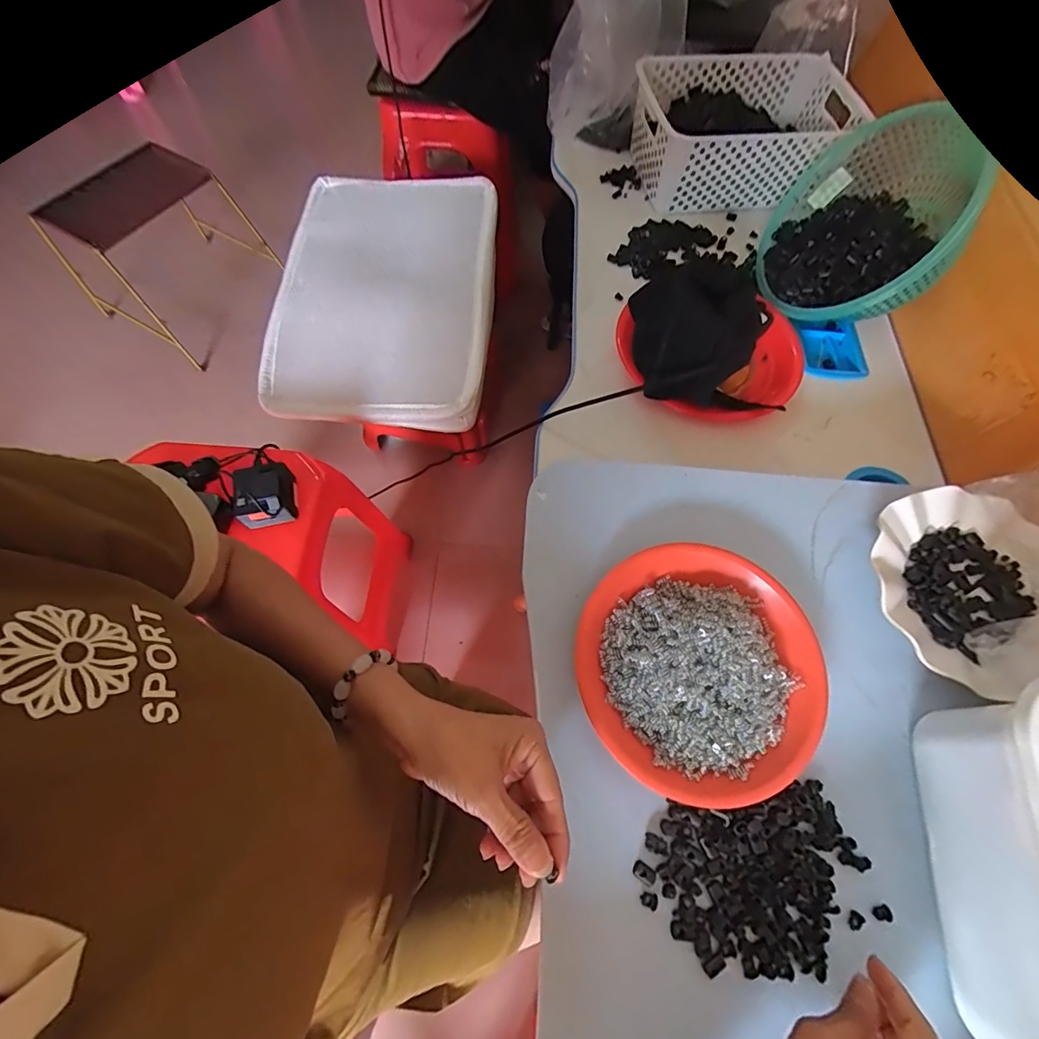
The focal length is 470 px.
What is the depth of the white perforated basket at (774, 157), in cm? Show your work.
Edges: (633, 123), (873, 119)
Real size ≈ 36.2 cm
Apparent size = √((873 - 633)² + (123 - 119)²) = 240 px
Depth = focal length · real size / apparent size = 470 · 36.2 / 240 = 70.9 cm
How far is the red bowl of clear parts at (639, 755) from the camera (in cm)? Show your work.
Edges: (701, 544), (701, 808)
Real size ≈ 21.8 cm
Apparent size = 808 - 544 = 264 px
Depth = focal length · real size / apparent size = 470 · 21.8 / 264 = 38.8 cm
